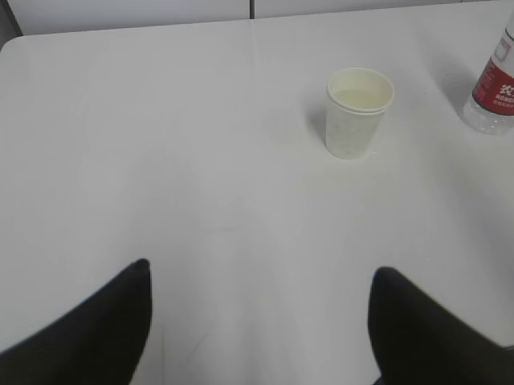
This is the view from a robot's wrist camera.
Range to the cup located at [361, 94]? Answer in a sentence.
The scene depth at the cup located at [361, 94] is 43.8 centimetres.
Does the end effector have to travel left to line up with the cup located at [361, 94]? Return a boolean.
False
